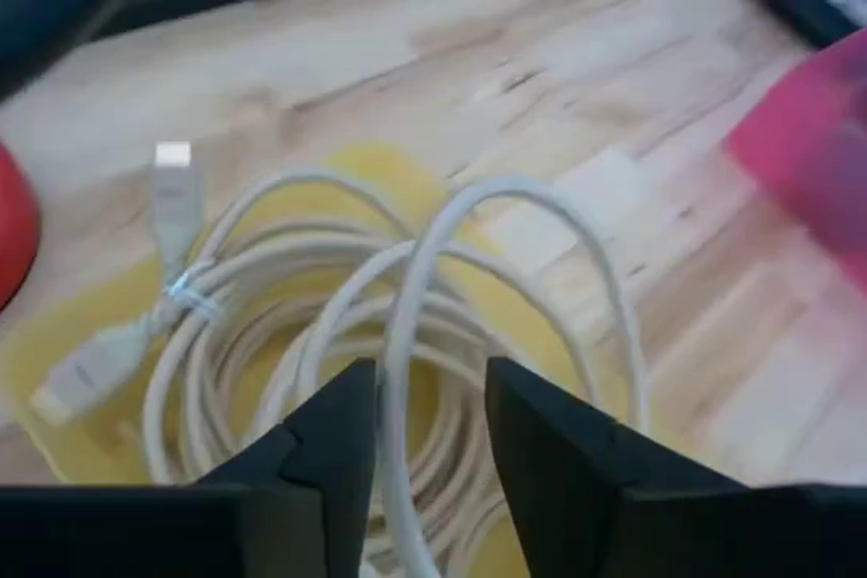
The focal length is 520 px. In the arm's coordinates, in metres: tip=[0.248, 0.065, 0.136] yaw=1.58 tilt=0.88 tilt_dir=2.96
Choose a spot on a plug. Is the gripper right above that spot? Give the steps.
Plug: at (100, 366)
Where the gripper would land: (336, 492)
Error right in the picture ≈ -0.097 m
Error up in the picture ≈ 0.033 m
Picture right, in the arm's axes = (cos(yaw), sin(yaw)) = (cos(1.58), sin(1.58)) = (-0.009, 1.000)
Picture up, in the arm's axes = (-sin(yaw), cos(yaw)) = (-1.000, -0.009)
Move = error right · picture right + error up · picture up = -0.097 · (-0.009, 1.000) + 0.033 · (-1.000, -0.009) = (-0.032, -0.097) m
New position = tip + move = (0.248, 0.065) + (-0.032, -0.097) = (0.216, -0.032) m
Distance to move = √((-0.032)² + (-0.097)²) = 0.102 m
Lined up (within 0.02 m)? 0.102 ≥ 0.02, so no
